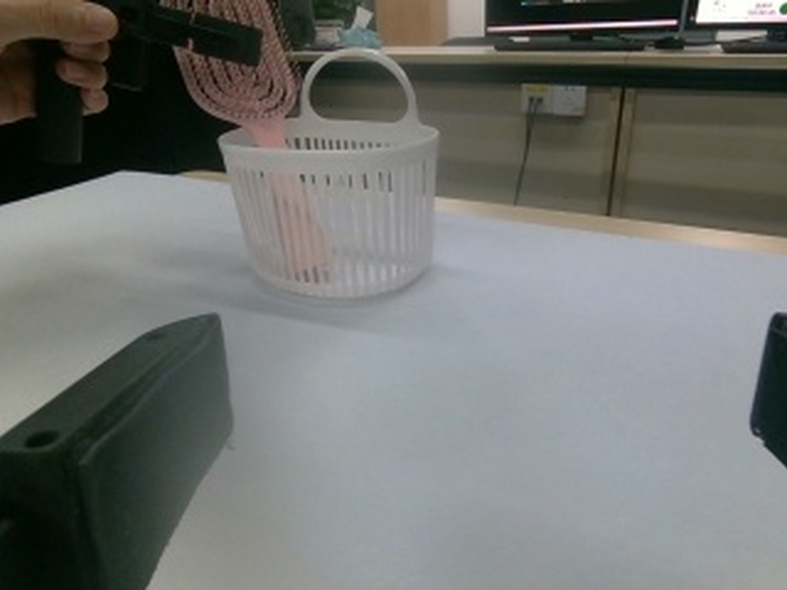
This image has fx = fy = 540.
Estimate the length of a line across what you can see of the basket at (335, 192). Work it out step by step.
True size ≈ 12.7 cm
Edge pixels: (238, 204), (437, 151)
Size in pixels = √((437 - 238)² + (204 - 151)²) = 206 px
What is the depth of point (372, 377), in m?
0.265
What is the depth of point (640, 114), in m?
1.374
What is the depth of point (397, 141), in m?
0.356
